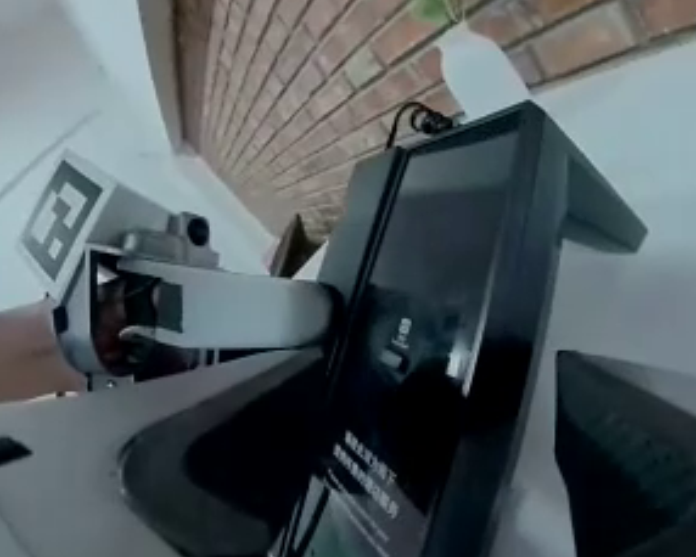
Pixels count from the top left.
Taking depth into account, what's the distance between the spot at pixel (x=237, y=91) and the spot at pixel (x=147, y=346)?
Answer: 45.7 inches
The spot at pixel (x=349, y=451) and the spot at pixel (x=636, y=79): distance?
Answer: 13.8 inches
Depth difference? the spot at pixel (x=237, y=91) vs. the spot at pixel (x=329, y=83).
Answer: 17.0 inches
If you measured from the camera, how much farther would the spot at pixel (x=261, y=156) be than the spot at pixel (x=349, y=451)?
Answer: 53.6 inches
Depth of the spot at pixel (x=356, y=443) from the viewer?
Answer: 5.0 inches
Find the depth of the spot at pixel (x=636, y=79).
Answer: 8.9 inches
